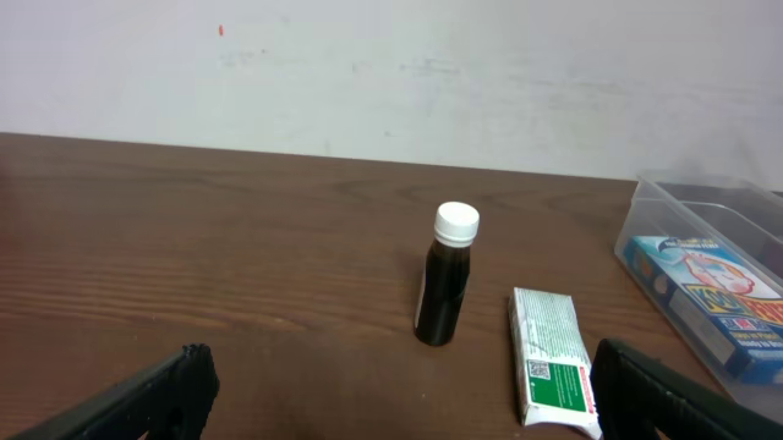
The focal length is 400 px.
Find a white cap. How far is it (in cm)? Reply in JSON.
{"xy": [458, 214], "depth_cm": 27.1}
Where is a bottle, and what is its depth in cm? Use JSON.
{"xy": [447, 268], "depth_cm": 28.1}
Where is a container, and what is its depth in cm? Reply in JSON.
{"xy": [716, 208], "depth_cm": 41.6}
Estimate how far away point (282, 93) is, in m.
0.556
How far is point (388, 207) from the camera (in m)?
0.496
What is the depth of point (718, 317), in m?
0.308
